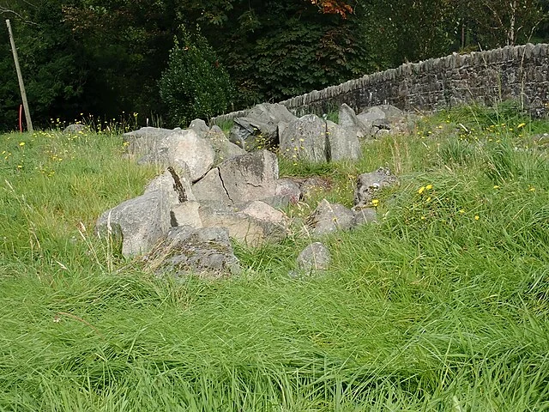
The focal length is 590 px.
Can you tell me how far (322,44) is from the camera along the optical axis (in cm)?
1870

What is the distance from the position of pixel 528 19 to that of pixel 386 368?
14.5 m

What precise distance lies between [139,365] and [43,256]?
191 centimetres

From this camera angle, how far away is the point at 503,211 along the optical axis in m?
4.05

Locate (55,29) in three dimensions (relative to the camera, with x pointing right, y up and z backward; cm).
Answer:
(-921, 741, -2469)

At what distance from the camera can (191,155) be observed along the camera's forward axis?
7.01 meters

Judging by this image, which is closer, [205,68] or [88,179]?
[88,179]

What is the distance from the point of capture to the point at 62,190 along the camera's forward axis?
566 centimetres

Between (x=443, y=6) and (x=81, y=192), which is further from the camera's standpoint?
(x=443, y=6)

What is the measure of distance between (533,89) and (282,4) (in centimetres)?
1188

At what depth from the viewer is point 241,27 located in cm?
1898

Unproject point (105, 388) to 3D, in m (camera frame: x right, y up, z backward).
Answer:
(-0.81, -0.87, -2.82)

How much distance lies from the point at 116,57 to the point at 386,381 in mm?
24155

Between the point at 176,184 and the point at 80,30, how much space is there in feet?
55.0

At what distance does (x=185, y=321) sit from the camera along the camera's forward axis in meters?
3.31

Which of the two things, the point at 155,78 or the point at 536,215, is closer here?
the point at 536,215

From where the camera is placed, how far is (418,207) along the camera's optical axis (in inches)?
171

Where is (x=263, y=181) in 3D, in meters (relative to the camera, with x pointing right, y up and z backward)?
(-0.12, 0.28, -6.79)

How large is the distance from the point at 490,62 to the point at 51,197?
7.58 meters

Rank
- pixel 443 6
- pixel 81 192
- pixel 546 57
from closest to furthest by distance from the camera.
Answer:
1. pixel 81 192
2. pixel 546 57
3. pixel 443 6

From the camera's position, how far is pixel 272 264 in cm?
435

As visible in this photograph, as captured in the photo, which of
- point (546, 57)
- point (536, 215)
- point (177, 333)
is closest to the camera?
point (177, 333)

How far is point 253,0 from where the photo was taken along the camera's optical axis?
1981 centimetres
